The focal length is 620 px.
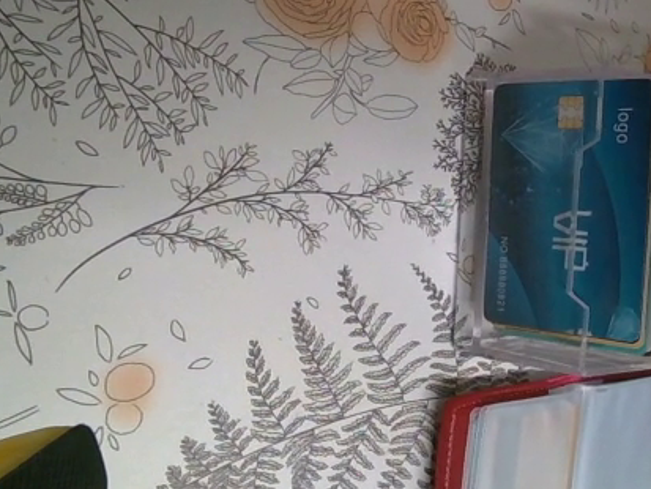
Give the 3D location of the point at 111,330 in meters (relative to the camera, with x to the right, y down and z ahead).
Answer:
(-0.056, 0.023, 0.170)

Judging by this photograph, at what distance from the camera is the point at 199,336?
0.182m

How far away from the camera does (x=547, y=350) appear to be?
215 millimetres

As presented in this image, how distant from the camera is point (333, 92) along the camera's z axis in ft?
0.636

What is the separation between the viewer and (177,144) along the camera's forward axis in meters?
0.173

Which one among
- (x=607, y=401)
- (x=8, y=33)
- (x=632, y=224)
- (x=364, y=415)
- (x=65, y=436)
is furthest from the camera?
(x=607, y=401)

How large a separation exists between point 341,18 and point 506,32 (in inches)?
2.90

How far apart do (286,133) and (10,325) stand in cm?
8.9

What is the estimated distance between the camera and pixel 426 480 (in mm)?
230

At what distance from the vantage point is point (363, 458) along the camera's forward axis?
0.215 meters

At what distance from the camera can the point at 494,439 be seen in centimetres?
23.2

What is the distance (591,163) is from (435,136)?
0.054m

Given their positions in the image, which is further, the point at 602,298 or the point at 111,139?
the point at 602,298

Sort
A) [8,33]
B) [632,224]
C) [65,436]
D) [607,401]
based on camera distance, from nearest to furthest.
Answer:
[65,436], [8,33], [632,224], [607,401]

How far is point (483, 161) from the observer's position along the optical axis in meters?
0.228

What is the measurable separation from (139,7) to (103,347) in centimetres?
9.0

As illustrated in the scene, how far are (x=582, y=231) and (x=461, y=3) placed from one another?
0.092 m

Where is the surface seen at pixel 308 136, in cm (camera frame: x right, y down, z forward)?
(-0.5, -3.4, 19.2)

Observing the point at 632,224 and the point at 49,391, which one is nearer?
the point at 49,391

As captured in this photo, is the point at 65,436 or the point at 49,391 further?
the point at 49,391

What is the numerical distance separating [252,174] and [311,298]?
0.044 m

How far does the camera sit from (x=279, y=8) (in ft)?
0.599

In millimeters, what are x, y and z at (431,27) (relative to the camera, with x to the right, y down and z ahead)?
(37, -76, 210)
